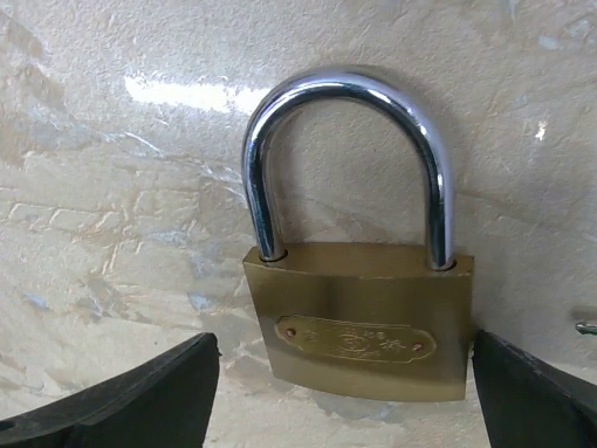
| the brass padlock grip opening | 54 mm |
